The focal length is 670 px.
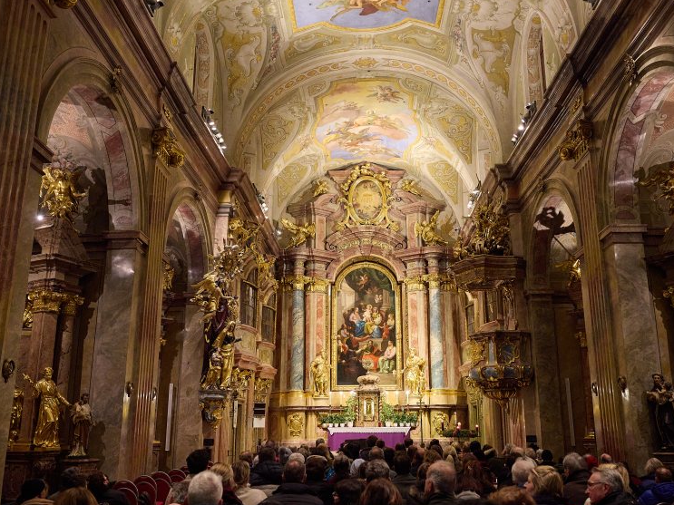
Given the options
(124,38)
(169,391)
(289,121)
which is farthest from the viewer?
(289,121)

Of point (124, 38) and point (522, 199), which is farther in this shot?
point (522, 199)

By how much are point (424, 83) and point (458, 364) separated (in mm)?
9565

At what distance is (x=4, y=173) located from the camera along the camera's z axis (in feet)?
22.1

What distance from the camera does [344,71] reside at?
18406 millimetres

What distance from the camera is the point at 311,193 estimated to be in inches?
984

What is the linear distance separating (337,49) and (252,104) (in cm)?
269

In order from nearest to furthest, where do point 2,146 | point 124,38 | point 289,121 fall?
1. point 2,146
2. point 124,38
3. point 289,121

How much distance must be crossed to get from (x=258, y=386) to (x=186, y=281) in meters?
5.63

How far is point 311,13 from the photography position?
15962mm

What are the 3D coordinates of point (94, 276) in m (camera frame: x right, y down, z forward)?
(-3.91, 0.40, 11.10)

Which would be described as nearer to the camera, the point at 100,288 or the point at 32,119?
the point at 32,119

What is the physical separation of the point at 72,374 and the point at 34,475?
1763mm

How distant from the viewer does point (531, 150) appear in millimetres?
14382

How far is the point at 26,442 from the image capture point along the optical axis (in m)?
9.60

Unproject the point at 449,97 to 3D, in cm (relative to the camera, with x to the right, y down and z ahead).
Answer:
(317, -437, 1867)

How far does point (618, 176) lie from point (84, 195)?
28.2 feet

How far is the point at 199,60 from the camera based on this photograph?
48.7 feet

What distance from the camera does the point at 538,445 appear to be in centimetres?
1381

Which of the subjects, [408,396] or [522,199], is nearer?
[522,199]

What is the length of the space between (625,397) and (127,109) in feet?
28.7

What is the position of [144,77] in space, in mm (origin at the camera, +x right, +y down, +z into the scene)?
(-3154, -2881, 11211)

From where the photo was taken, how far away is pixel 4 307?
264 inches
